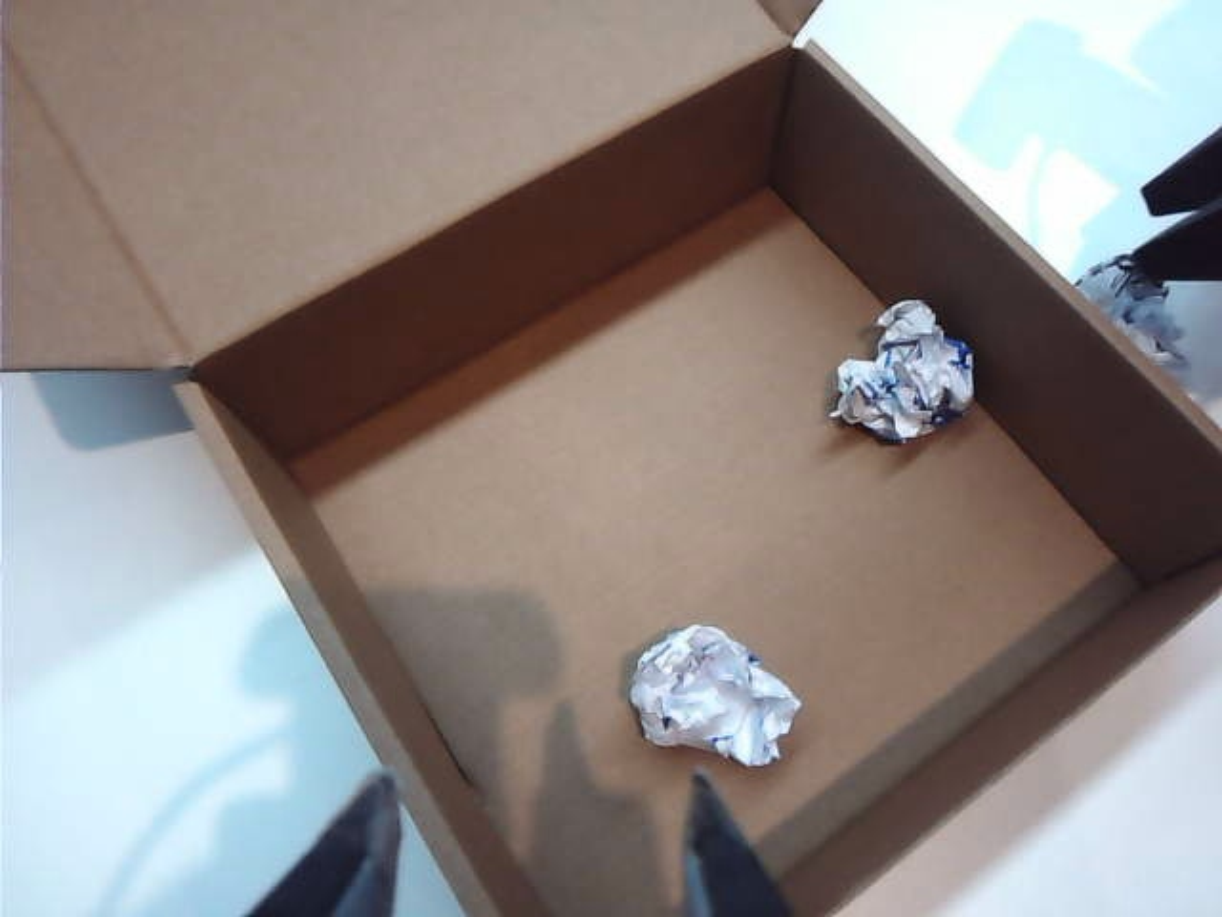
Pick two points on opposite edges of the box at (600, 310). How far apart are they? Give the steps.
True span ~ 20.6 cm
Opposite edges: (283, 580), (860, 90)
Apparent span = sqrt((860 - 283)**2 + (580 - 90)**2) = 757 px
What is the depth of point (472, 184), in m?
0.238
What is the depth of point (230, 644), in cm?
25.3
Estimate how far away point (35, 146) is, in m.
0.227
